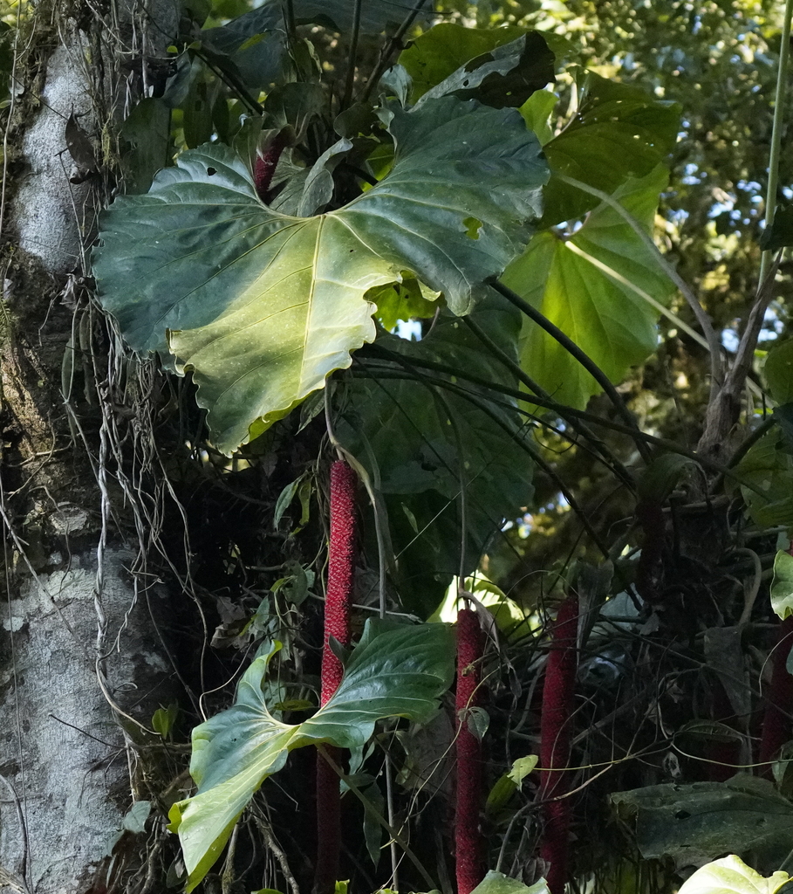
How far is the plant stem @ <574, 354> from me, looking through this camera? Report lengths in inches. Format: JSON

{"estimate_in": 58.5}

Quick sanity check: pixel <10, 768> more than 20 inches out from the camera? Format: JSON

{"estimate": true}

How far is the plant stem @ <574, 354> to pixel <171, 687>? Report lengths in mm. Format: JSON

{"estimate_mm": 556}

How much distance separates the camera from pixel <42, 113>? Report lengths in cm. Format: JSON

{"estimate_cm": 150.2}

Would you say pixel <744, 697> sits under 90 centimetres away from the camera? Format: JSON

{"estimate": false}

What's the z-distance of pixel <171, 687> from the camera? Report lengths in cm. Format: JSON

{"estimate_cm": 138.3}

